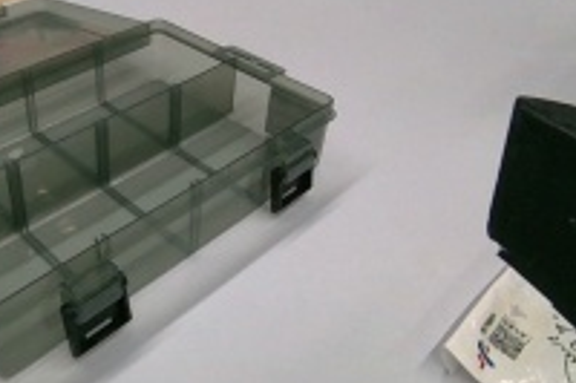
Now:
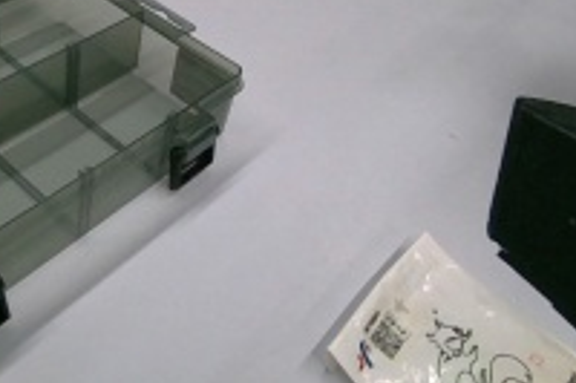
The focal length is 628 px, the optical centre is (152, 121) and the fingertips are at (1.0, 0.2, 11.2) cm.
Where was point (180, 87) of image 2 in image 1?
[273, 126]
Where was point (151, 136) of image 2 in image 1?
[251, 157]
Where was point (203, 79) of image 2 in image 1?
[295, 114]
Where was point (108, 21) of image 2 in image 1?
[204, 67]
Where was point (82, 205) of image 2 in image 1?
[192, 225]
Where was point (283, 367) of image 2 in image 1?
[402, 367]
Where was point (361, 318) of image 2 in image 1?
[476, 319]
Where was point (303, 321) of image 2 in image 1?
[418, 326]
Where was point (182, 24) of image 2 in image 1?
[273, 68]
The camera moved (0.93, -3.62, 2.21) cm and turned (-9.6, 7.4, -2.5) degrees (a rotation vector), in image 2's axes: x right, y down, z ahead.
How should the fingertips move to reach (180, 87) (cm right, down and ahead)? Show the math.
Same point in image 1: (273, 126)
Lens distortion: small
With the camera's turn undone = (273, 126) rotated by (9.6, -7.4, 2.5) degrees = (193, 24)
Disparity in y = 24 − 87 = -63 px
Pixels from centre = 24 − 121 = -97 px
Depth = (focal length × move down − pixels from centre × move ahead) / disparity = (628 × (-3.62) − (-97) × 2.21) / (-63) = (-2273.36 − (-214.37)) / (-63) = -2058.99 / (-63) = 32.7 cm
Right of the camera = (x − centre x) × depth / focal length = (180 − 152) × 32.7 / 628 = 1.5 cm
Down from the camera = (y − centre y) × depth / focal length = (87 − 121) × 32.7 / 628 = -1.8 cm
From the fingertips = (right, down, depth) − fingertips = (1.5, -1.8, 32.7) − (1.0, 0.2, 11.2) = (0.5, -2.0, 21.5) cm
Would closing now pinch that exact spot? no
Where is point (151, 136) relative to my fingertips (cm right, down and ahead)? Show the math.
Same point in image 1: (251, 157)
Lens distortion: small
With the camera's turn undone = (251, 157) rotated by (9.6, -7.4, 2.5) degrees = (170, 54)
Disparity in y = 54 − 136 = -82 px
Pixels from centre = 54 − 121 = -67 px
Depth = (focal length × move down − pixels from centre × move ahead) / disparity = (628 × (-3.62) − (-67) × 2.21) / (-82) = (-2273.36 − (-148.07)) / (-82) = -2125.29 / (-82) = 25.9 cm
Right of the camera = (x − centre x) × depth / focal length = (151 − 152) × 25.9 / 628 = 0.0 cm
Down from the camera = (y − centre y) × depth / focal length = (136 − 121) × 25.9 / 628 = 0.6 cm
From the fingertips = (right, down, depth) − fingertips = (0.0, 0.6, 25.9) − (1.0, 0.2, 11.2) = (-1.0, 0.4, 14.7) cm
Would closing now pinch that exact spot? no
